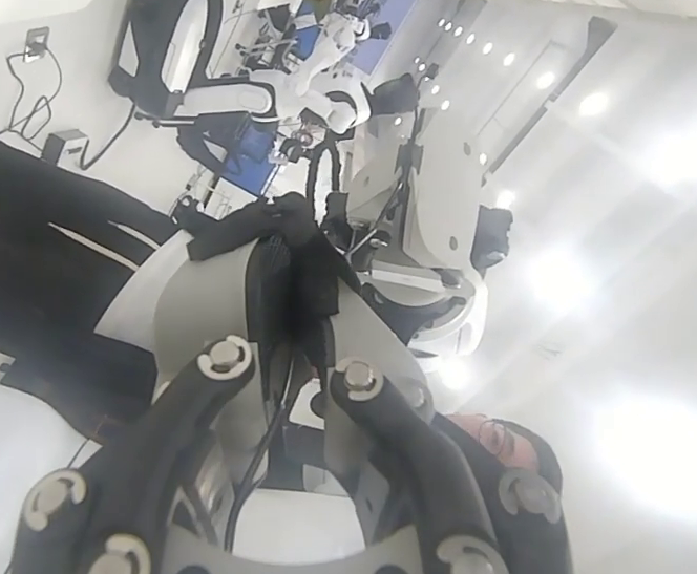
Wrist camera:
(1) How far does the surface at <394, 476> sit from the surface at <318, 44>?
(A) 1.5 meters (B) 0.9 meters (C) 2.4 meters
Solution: C
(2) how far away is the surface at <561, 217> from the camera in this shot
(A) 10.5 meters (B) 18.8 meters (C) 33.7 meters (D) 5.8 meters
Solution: D
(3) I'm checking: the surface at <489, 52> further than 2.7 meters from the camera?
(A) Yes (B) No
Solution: A
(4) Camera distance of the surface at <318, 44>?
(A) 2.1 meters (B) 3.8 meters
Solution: A
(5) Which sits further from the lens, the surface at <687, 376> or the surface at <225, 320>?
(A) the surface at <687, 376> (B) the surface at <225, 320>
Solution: A
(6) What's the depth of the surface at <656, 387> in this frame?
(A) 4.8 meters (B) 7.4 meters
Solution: A
